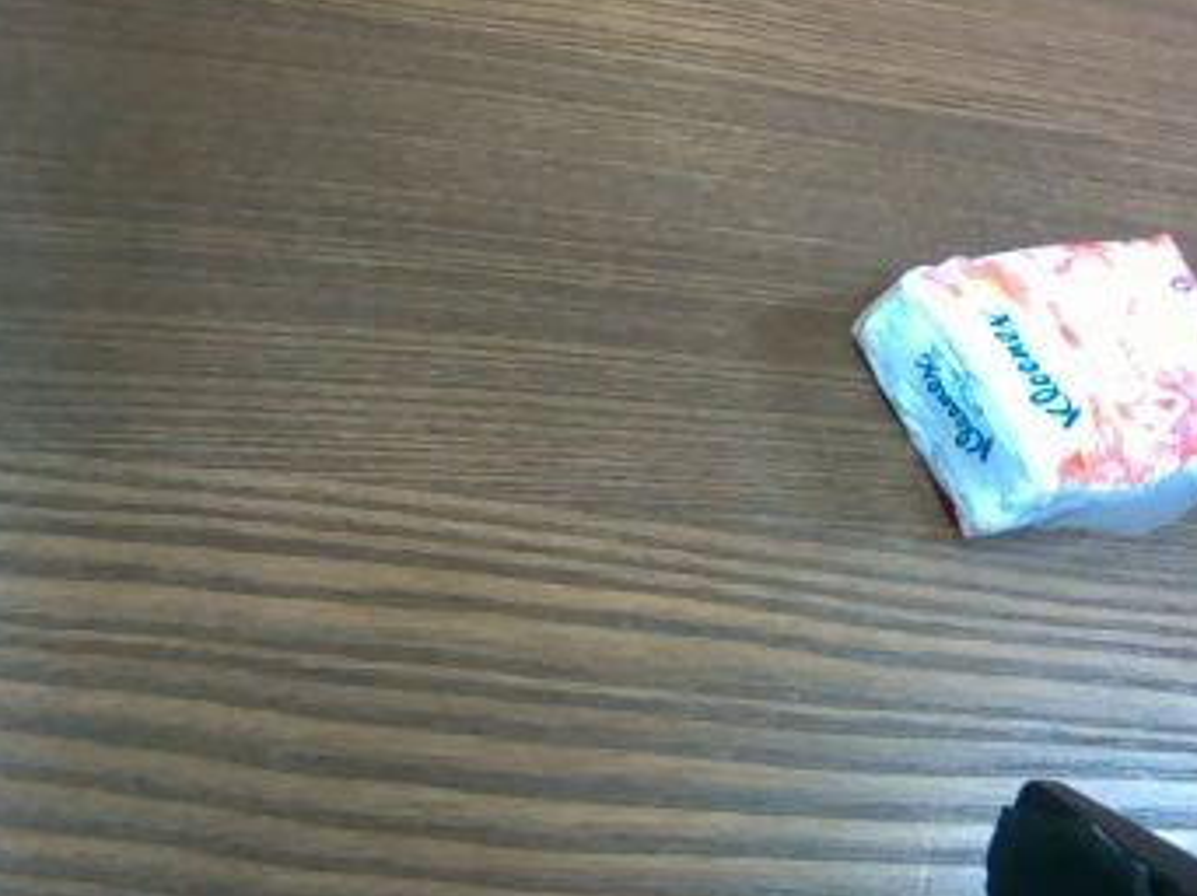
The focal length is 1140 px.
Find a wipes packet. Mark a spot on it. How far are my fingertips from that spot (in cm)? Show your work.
Where the fingertips would meet: pixel (424, 845), depth ≈ 9.5 cm
Wipes packet: pixel (1065, 365), depth ≈ 22.7 cm
Ahead = object depth - fingertip depth = 22.7 - 9.5 = 13.2 cm
Right of the fingertips ≈ 12.7 cm
Down from the fingertips ≈ -4.9 cm
Total distance = √(ahead² + right² + down²) = √(13.2² + 12.7² + (-4.9)²) = 19.0 cm
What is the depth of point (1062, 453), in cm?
21.9
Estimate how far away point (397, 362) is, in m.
0.231
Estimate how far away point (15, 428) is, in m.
0.209
